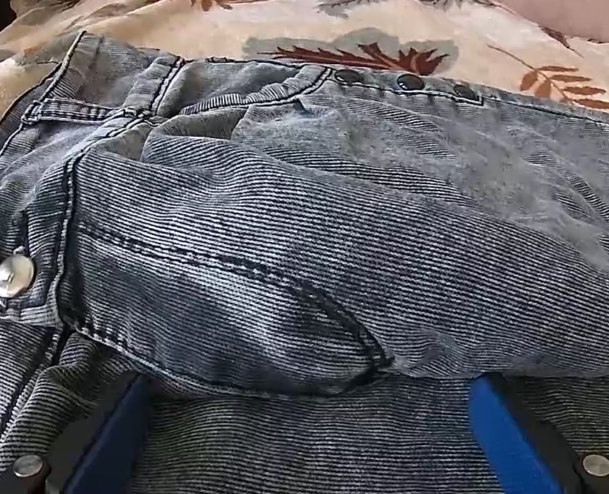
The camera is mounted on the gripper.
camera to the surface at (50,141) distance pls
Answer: Around 157 mm.
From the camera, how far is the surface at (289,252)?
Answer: Estimated at 97 mm.
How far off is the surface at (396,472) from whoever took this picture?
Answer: Roughly 93 mm.
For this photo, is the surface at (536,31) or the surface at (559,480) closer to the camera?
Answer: The surface at (559,480) is nearer.
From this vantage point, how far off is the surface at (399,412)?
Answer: Depth: 104 mm.
